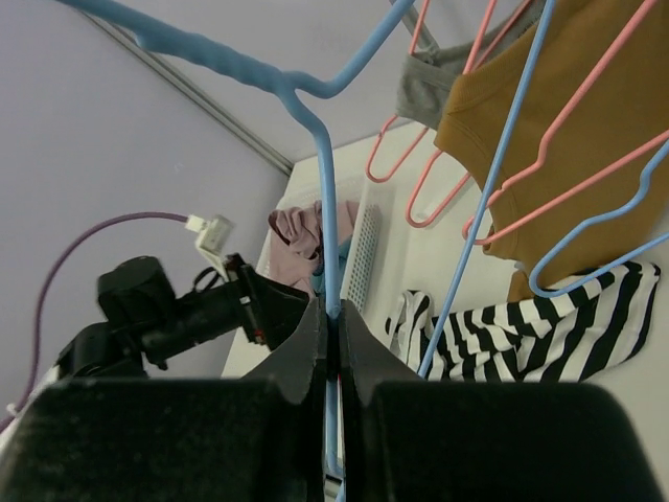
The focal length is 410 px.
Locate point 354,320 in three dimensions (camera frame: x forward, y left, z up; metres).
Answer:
(0.119, -0.005, -0.019)

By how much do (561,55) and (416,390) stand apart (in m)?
0.351

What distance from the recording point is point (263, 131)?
109.5 cm

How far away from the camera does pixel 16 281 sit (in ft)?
2.381

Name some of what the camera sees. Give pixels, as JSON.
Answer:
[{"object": "thin blue wire hanger", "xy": [324, 188]}]

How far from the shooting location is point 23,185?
2.442 ft

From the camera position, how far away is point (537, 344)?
51.9 cm

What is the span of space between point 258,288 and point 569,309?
0.350m

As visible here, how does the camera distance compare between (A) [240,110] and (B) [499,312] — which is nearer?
(B) [499,312]

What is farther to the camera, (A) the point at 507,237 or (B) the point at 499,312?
(B) the point at 499,312

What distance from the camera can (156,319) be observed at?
442mm

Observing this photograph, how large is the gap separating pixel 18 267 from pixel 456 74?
0.796 m

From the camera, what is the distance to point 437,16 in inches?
26.96

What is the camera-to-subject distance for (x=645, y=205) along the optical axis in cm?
45.2

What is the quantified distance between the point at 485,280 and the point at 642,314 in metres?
0.205

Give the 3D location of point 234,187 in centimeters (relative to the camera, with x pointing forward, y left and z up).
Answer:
(108.6, 27.6, 18.0)

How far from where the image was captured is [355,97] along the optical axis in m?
0.902
